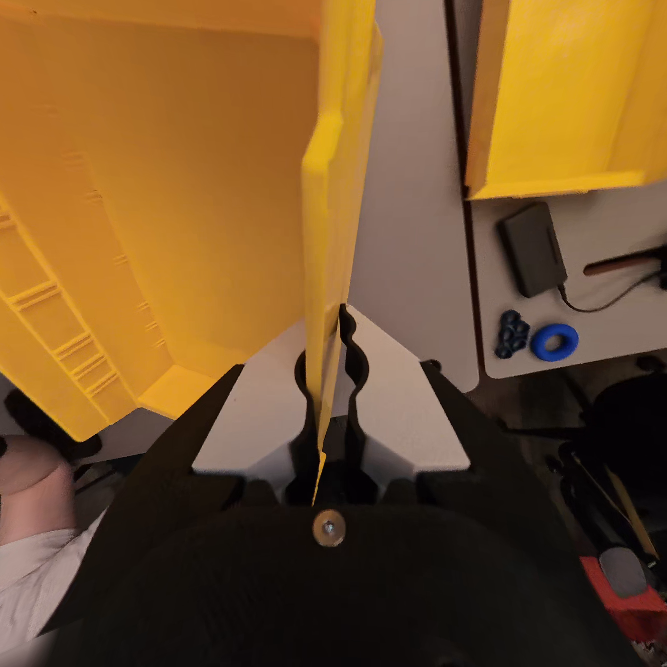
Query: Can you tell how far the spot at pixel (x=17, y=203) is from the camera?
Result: 0.157 m
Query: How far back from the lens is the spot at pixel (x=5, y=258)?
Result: 0.159 m
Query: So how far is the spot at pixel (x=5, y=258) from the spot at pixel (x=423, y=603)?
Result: 0.246 m
